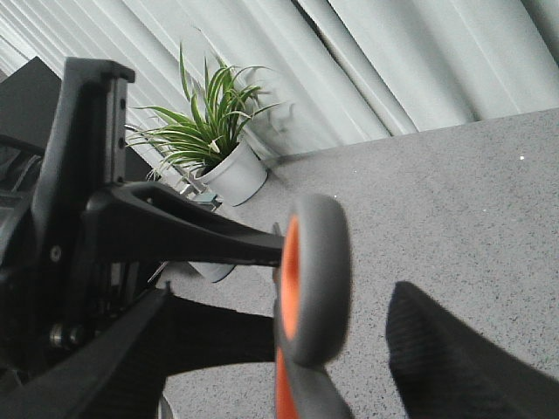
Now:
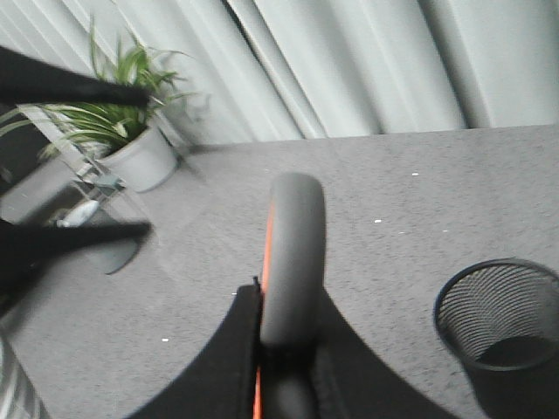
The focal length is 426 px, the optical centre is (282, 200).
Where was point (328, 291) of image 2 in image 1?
[435, 287]
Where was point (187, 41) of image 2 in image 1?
[269, 56]
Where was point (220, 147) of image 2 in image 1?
[306, 155]
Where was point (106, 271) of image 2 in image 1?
[212, 279]
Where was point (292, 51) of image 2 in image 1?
[374, 48]
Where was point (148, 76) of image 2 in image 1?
[235, 94]
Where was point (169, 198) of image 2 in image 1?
[263, 208]
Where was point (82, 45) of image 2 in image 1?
[174, 74]
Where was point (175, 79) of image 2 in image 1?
[259, 94]
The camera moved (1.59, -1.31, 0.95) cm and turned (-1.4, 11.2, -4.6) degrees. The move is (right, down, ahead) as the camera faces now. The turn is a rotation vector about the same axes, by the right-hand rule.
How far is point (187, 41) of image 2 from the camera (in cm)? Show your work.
Match in image 1: (269, 56)
Lens distortion: small
Corrected for the turn = (269, 56) rotated by (1.4, -11.2, 4.6) degrees = (196, 37)
Disparity in x = 196 − 187 = 9 px, too small to triangulate
Depth by eye ≈ 89.0 cm
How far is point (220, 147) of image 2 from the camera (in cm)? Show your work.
Match in image 1: (306, 155)
Lens distortion: small
Corrected for the turn = (306, 155) rotated by (1.4, -11.2, 4.6) degrees = (226, 143)
Disparity in x = 226 − 220 = 6 px, too small to triangulate
Depth by eye ≈ 113.4 cm
